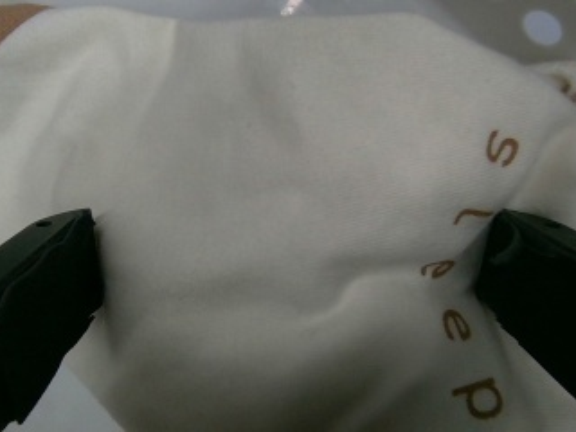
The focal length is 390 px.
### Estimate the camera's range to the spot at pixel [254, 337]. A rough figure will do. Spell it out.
Eight centimetres.

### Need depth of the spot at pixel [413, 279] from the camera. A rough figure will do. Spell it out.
Eight centimetres.

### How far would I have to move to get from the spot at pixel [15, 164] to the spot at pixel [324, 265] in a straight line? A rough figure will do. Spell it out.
Nine centimetres.

